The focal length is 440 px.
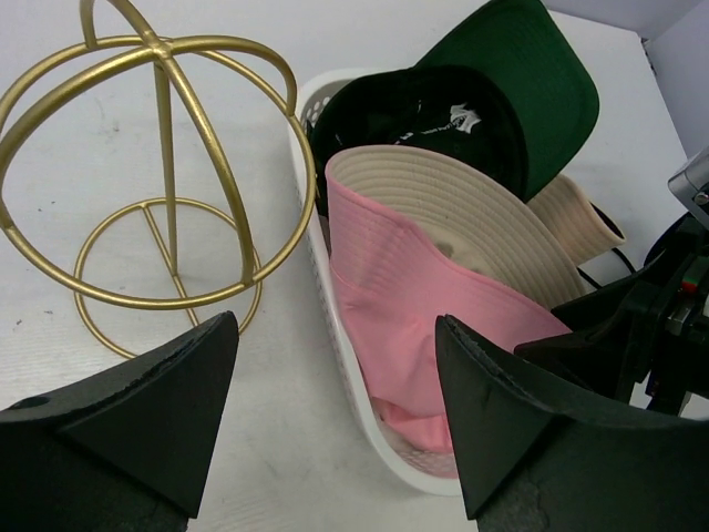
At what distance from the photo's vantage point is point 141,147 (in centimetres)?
38.4

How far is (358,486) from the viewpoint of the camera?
0.359 meters

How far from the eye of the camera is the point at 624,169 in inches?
24.55

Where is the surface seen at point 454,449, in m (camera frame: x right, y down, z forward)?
(0.029, 0.050, 0.122)

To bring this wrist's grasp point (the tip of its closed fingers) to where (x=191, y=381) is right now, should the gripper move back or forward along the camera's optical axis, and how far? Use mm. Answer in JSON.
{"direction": "back", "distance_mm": 42}

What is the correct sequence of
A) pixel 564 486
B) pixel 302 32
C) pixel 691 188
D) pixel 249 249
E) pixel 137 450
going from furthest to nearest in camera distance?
pixel 302 32 > pixel 691 188 > pixel 249 249 > pixel 137 450 > pixel 564 486

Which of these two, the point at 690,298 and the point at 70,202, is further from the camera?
the point at 70,202

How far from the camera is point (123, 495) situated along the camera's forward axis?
77mm

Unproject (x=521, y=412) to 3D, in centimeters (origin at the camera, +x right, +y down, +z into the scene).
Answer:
(2.9, 2.5, 7.5)

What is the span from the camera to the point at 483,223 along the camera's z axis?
36.9 centimetres

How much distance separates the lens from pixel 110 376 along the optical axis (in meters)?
0.089

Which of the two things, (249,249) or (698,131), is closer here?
(249,249)

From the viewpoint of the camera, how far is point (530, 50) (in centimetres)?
38.5

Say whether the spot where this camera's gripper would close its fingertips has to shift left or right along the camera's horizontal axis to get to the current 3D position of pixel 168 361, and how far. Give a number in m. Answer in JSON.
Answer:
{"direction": "left", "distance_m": 0.036}

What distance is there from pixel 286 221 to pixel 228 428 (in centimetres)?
18.8

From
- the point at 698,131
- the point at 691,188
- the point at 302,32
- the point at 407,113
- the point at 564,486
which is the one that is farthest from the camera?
the point at 698,131

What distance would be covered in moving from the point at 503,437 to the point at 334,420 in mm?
304

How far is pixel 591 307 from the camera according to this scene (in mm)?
316

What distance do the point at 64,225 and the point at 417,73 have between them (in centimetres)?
31.0

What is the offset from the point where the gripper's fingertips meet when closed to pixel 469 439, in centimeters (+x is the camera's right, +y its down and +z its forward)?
(3.4, 2.5, -4.2)

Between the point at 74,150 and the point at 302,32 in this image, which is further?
the point at 302,32

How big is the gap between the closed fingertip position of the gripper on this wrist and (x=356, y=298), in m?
0.149

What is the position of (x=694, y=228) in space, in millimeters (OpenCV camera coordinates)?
(197, -24, 248)

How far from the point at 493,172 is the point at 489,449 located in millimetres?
372

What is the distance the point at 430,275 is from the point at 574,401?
0.268 meters

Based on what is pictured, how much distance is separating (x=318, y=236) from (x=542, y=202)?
0.691 feet

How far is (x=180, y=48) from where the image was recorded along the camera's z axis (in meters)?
0.143
